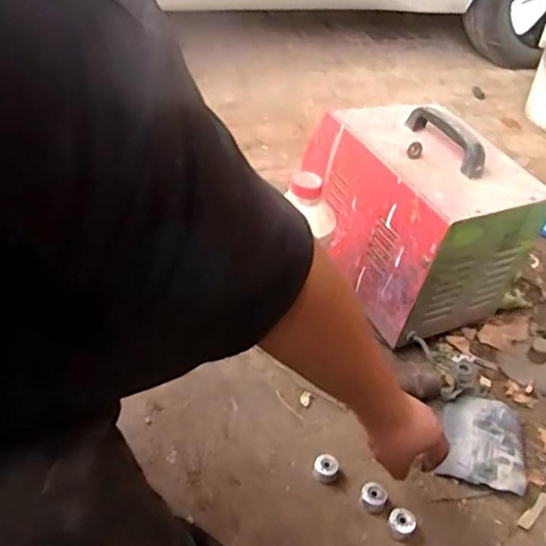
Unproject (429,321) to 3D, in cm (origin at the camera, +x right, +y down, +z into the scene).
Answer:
(22.9, 7.1, 82.7)

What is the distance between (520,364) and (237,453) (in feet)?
1.494

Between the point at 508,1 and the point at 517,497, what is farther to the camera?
the point at 508,1

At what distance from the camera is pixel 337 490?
684mm

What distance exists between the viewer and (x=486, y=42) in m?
1.776

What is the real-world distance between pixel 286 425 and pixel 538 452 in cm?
33.6

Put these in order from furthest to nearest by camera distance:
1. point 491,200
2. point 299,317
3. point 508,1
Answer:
point 508,1 > point 491,200 > point 299,317

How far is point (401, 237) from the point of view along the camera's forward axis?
2.576ft

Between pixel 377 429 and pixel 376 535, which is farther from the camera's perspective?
pixel 376 535

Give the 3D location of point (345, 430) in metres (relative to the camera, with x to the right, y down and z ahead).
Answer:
(0.097, 0.209, 0.750)

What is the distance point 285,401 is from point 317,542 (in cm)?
20.0

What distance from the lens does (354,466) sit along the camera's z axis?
27.96 inches

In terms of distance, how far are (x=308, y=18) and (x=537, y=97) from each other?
0.935 meters

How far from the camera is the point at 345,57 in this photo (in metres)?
1.841

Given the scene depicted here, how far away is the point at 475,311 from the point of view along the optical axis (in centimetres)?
88.1

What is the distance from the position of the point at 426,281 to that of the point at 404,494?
0.285 meters

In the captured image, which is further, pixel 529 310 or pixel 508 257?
pixel 529 310

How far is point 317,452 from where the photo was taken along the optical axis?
0.721 meters

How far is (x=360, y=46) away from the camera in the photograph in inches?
75.50

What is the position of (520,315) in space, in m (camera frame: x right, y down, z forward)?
(0.411, 0.071, 0.932)

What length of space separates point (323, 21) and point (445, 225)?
1.566m

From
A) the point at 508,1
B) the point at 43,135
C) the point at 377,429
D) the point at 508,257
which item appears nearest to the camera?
the point at 43,135

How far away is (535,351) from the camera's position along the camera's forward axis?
33.52 inches
